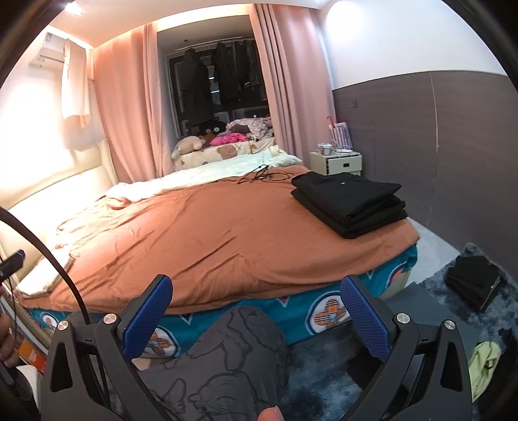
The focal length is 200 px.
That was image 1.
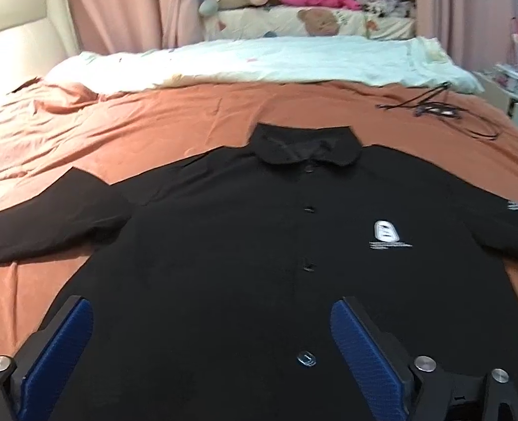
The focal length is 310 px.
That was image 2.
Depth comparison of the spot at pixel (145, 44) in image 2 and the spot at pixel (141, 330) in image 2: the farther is the spot at pixel (145, 44) in image 2.
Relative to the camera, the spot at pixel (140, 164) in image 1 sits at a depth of 1.89 m.
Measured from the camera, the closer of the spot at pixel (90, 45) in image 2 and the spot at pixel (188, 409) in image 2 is the spot at pixel (188, 409) in image 2.
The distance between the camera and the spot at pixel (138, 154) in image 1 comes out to 1.85 m.
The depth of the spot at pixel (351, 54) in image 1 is 1.36 m.
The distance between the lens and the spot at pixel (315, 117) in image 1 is 2.07 m.
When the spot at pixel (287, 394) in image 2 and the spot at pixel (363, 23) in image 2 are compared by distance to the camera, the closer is the spot at pixel (287, 394) in image 2.
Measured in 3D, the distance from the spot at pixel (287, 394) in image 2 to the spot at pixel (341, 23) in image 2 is 1.67 m.
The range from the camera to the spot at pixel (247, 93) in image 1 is 2.21 m.
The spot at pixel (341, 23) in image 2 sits 1.39 m from the camera.
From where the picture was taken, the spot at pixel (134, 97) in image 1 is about 1.55 m away.
